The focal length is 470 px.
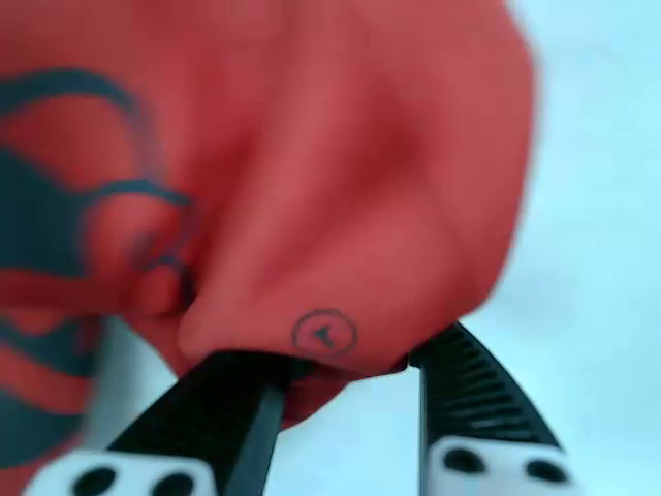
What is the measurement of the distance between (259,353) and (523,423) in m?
0.058

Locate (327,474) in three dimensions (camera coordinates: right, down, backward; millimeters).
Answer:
(-1, 77, -158)

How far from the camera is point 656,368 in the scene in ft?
0.462

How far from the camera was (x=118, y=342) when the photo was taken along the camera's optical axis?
5.55 inches

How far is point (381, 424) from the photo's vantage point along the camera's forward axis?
0.150 m

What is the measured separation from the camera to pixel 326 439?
15.3 centimetres

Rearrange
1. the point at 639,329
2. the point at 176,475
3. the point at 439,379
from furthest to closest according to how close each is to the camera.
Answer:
the point at 639,329, the point at 439,379, the point at 176,475

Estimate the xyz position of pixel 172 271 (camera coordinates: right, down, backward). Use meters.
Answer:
(-0.041, 0.007, -0.121)

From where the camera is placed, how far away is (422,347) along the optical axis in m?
0.111

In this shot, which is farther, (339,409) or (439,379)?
(339,409)

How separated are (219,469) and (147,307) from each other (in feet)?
0.197

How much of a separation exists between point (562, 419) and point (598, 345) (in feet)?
0.092

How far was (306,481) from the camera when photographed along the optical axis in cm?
15.9

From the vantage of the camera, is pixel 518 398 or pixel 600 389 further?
pixel 600 389

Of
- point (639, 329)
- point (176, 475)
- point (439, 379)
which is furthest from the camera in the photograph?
point (639, 329)

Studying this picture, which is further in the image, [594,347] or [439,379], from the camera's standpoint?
[594,347]

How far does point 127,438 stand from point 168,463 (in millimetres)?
12

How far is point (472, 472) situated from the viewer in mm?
75

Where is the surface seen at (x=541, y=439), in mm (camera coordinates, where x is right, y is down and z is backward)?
(36, 33, -80)

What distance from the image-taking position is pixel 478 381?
0.096m

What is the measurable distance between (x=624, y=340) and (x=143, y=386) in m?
0.147

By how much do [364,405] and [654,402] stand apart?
0.091 m

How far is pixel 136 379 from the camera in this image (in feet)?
0.482
